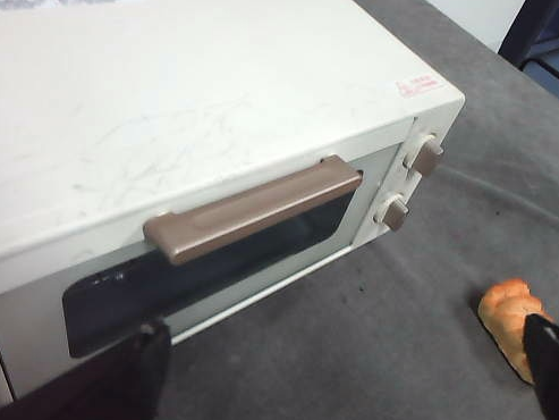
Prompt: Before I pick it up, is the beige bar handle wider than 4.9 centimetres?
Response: No.

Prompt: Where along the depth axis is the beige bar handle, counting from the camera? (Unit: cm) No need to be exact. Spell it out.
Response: Twenty-eight centimetres.

